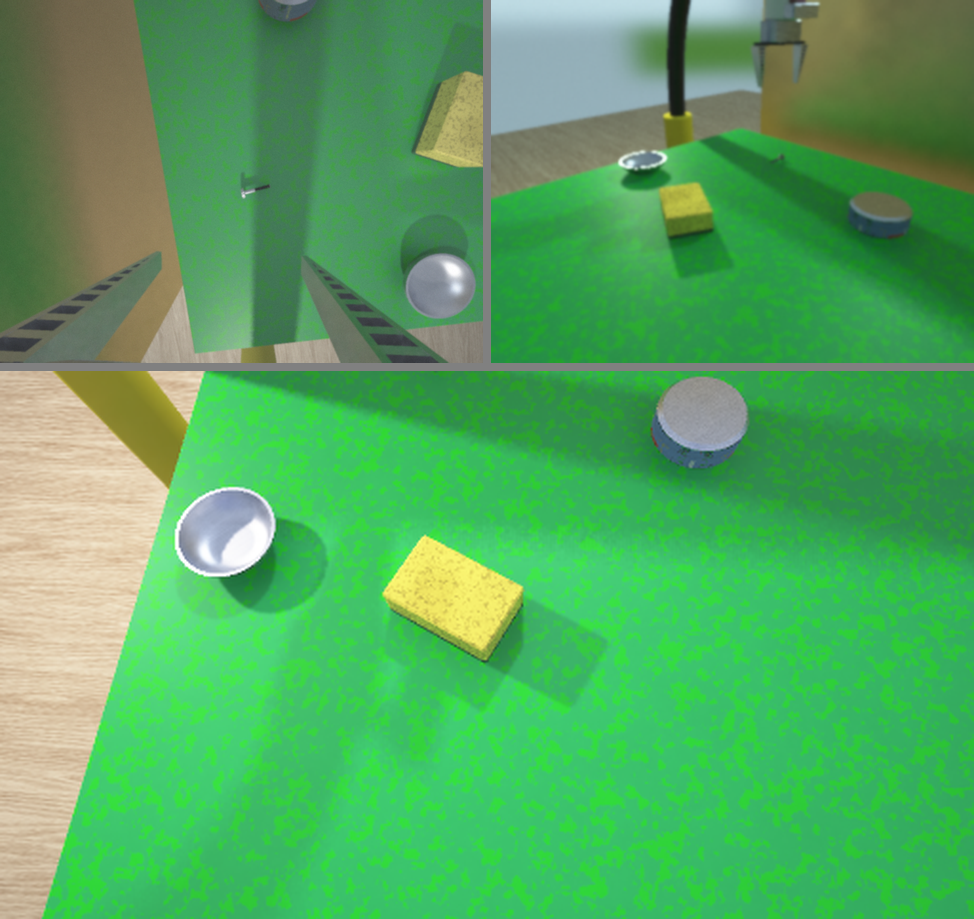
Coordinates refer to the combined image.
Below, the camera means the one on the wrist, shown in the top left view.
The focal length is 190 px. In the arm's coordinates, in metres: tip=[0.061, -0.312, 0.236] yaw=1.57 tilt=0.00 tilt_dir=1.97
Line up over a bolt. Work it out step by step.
Bolt: at (253, 189)
Where the gripper would land: (239, 209)
Error right in the picture: about 0.020 m
Error up in the picture: about 0.031 m
Picture right, in the arm's axes = (cos(yaw), sin(yaw)) = (cos(1.57), sin(1.57)) = (0.001, 1.000)
Picture up, in the arm's axes = (-sin(yaw), cos(yaw)) = (-1.000, 0.001)
Move = error right * picture right + error up * picture up = 0.020 * (0.001, 1.000) + 0.031 * (-1.000, 0.001) = (-0.031, 0.020) m
Goal = tip + move = (0.061, -0.312) + (-0.031, 0.020) = (0.030, -0.292) m
Length of the move = sqrt((-0.031)^2 + 0.020^2) = 0.037 m
Lined up before moving (within 0.02 m)? 0.037 >= 0.02, so no
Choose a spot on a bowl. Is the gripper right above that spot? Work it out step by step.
Bowl: at (438, 285)
Where the gripper would land: (239, 209)
Error right in the picture: about 0.298 m
Error up in the picture: about -0.106 m
Picture right, in the arm's axes = (cos(yaw), sin(yaw)) = (cos(1.57), sin(1.57)) = (0.001, 1.000)
Picture up, in the arm's axes = (-sin(yaw), cos(yaw)) = (-1.000, 0.001)
Move = error right * picture right + error up * picture up = 0.298 * (0.001, 1.000) + (-0.106) * (-1.000, 0.001) = (0.106, 0.298) m
Goal = tip + move = (0.061, -0.312) + (0.106, 0.298) = (0.167, -0.014) m
Length of the move = sqrt(0.106^2 + 0.298^2) = 0.316 m
Lined up (within 0.02 m)? 0.316 >= 0.02, so no
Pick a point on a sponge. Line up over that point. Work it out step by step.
Sponge: at (453, 123)
Where the gripper would land: (239, 209)
Error right in the picture: about 0.265 m
Error up in the picture: about 0.122 m
Picture right, in the arm's axes = (cos(yaw), sin(yaw)) = (cos(1.57), sin(1.57)) = (0.001, 1.000)
Picture up, in the arm's axes = (-sin(yaw), cos(yaw)) = (-1.000, 0.001)
Move = error right * picture right + error up * picture up = 0.265 * (0.001, 1.000) + 0.122 * (-1.000, 0.001) = (-0.122, 0.265) m
Goal = tip + move = (0.061, -0.312) + (-0.122, 0.265) = (-0.061, -0.047) m
Length of the move = sqrt((-0.122)^2 + 0.265^2) = 0.292 m
Lined up before moving (within 0.02 m)? 0.292 >= 0.02, so no
